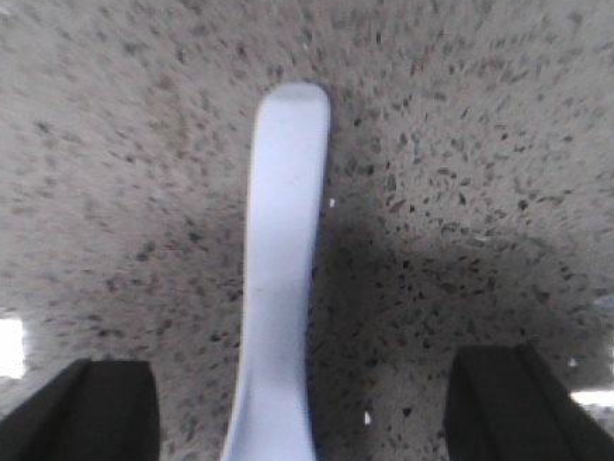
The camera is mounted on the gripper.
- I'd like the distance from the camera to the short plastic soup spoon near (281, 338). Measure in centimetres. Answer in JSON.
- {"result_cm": 16.2}
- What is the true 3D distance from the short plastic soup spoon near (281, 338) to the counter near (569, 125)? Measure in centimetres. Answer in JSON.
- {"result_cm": 8.6}
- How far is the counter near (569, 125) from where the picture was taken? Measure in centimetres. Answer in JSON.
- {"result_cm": 16.9}
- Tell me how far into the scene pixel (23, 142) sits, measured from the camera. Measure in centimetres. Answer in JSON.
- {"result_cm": 19.1}
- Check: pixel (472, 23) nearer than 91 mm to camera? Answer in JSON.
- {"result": false}
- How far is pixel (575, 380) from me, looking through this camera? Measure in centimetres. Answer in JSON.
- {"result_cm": 16.8}
